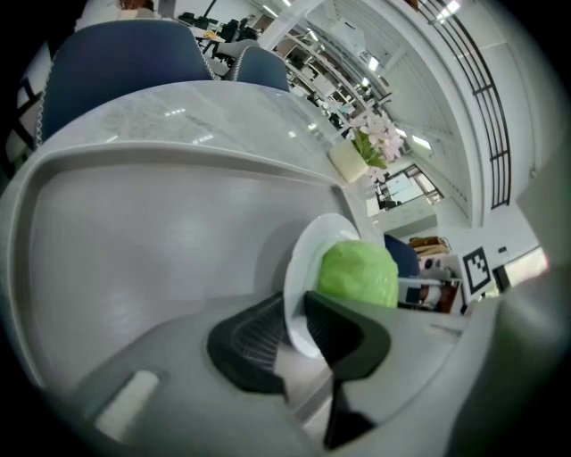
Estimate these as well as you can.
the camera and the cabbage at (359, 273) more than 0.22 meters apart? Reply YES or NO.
NO.

